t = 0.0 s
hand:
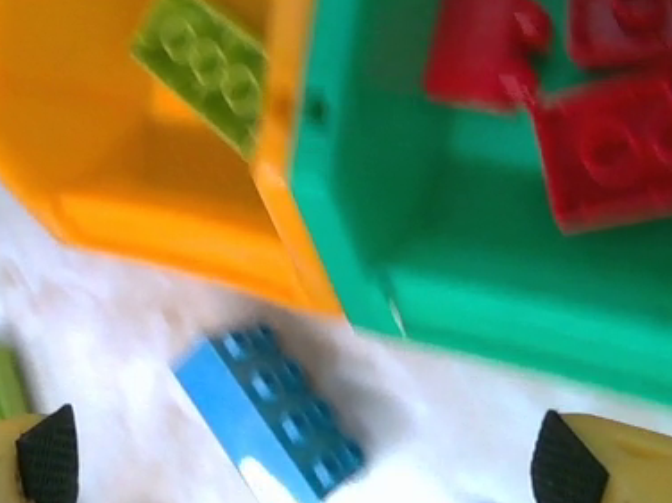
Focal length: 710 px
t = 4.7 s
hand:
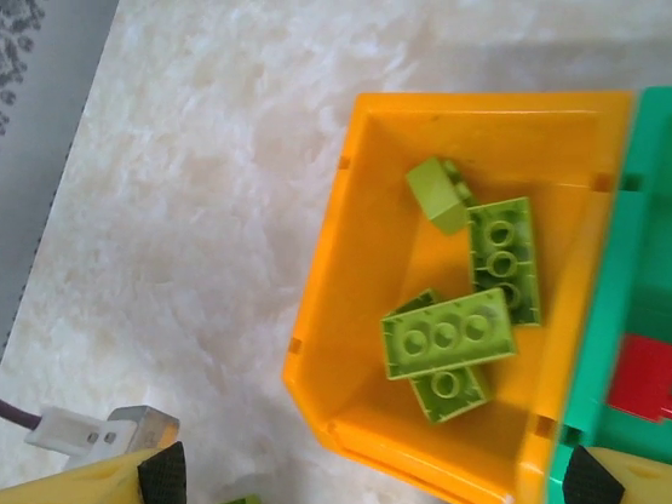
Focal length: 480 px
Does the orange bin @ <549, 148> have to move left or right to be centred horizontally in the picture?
Left
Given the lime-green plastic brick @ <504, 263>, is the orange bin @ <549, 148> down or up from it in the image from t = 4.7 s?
Up
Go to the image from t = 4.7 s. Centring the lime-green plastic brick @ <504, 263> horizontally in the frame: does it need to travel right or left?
Left
